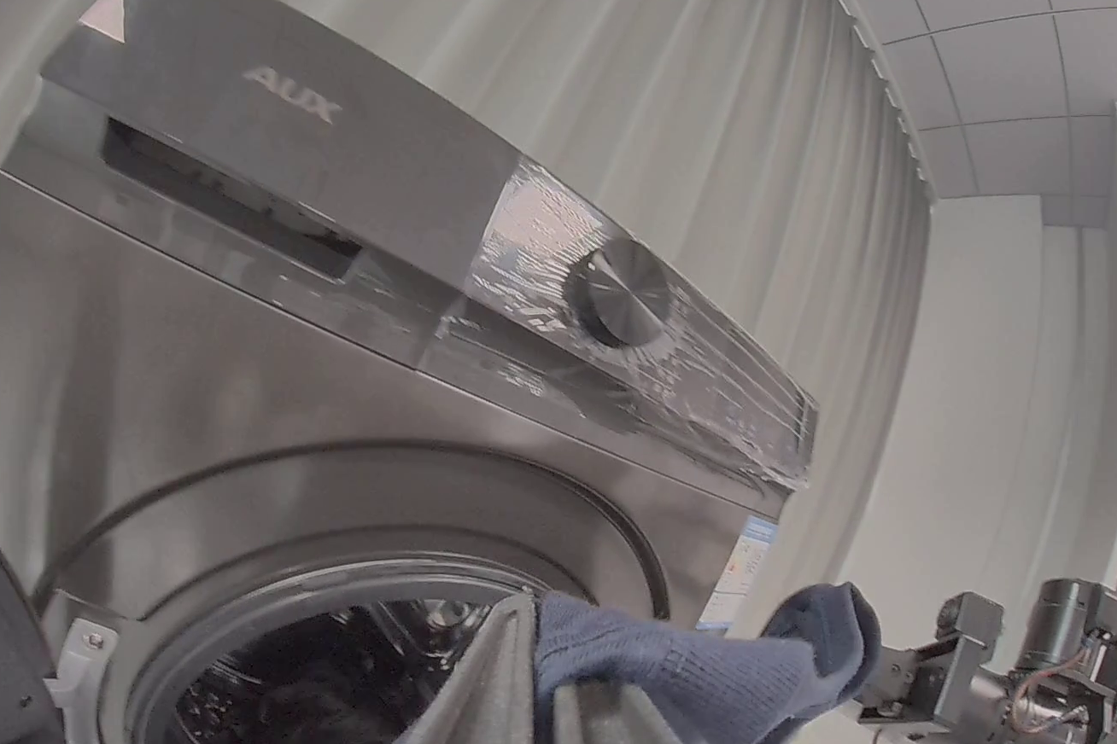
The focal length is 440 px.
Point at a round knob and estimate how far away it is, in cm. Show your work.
Position in the image: (622, 286)
Edge pixels: (615, 240), (629, 346)
Size in the image = sqrt((629 - 615)^2 + (346 - 240)^2) = 107 px
True size: about 5.7 cm
Depth = focal length * true size / size in the image = 440 * 5.7 / 107 = 23.4 cm
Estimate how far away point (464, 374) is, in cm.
20.2
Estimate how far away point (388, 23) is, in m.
0.60
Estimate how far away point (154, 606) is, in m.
0.15
